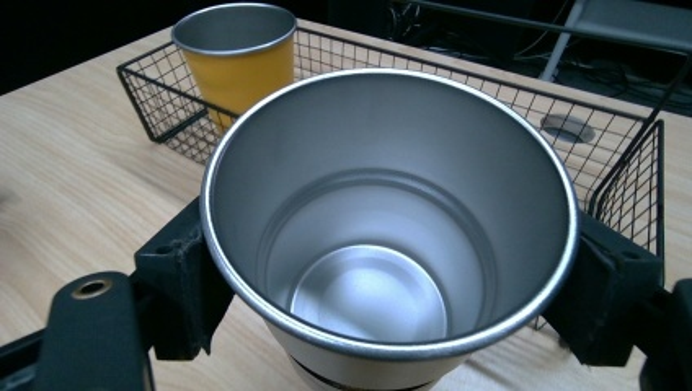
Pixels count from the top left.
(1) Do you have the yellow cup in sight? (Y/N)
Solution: Y
